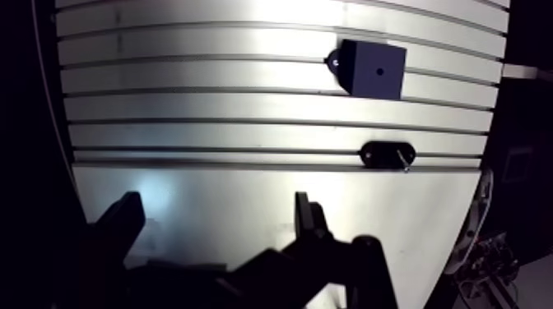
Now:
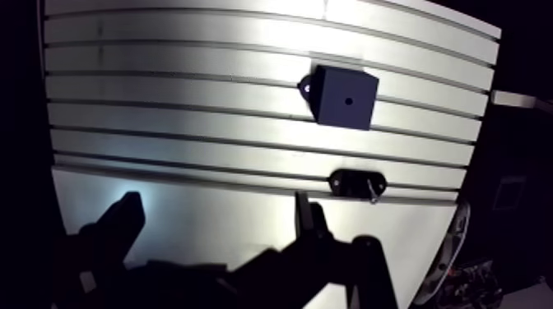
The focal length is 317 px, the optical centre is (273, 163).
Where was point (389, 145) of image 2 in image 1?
[415, 116]
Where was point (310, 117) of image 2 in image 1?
[339, 90]
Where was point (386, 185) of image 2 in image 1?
[415, 154]
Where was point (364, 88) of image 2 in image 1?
[394, 58]
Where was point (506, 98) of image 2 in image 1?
[512, 70]
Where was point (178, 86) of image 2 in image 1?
[201, 69]
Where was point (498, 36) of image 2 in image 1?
[507, 5]
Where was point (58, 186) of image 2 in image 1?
[79, 183]
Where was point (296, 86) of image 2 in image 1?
[323, 61]
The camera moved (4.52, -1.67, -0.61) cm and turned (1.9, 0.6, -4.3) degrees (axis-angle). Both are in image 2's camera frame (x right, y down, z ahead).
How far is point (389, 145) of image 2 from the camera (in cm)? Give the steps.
Same point in image 1: (415, 116)
Lens distortion: too large to triangulate
Estimated depth ~ 50.6 cm
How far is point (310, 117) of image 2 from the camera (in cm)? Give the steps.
Same point in image 1: (339, 90)
Lens distortion: small
Corrected for the turn = (339, 90) rotated by (-1.9, -0.6, 4.3) degrees = (340, 106)
Parallax in x = 340 - 310 = 30 px
Pixels from centre = 340 - 273 = 67 px
Depth = (focal length * move right - pixels from centre * move ahead) / parallax = (317 * 4.52 - 67 * (-0.61)) / 30 = (1432.84 - (-40.87)) / 30 = 1473.71 / 30 = 49.1 cm
